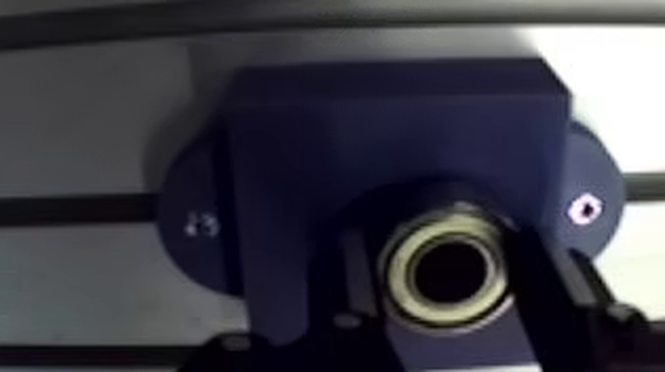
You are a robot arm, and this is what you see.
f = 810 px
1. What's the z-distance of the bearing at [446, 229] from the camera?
Relative to the camera, the bearing at [446, 229] sits at a depth of 6.8 inches.
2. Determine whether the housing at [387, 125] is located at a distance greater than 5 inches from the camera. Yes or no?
Yes
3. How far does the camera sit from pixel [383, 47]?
Seen from the camera, pixel [383, 47] lies at a depth of 7.5 inches.
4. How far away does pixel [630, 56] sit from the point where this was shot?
The range from the camera to pixel [630, 56] is 7.6 inches.
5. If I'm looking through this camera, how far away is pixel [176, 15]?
Measured from the camera, pixel [176, 15] is 7.5 inches away.
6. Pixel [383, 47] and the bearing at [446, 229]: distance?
Taking depth into account, pixel [383, 47] and the bearing at [446, 229] are 1.9 inches apart.
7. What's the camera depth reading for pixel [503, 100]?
In camera coordinates, pixel [503, 100] has a depth of 6.8 inches.
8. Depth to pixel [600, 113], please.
Pixel [600, 113] has a depth from the camera of 7.8 inches.
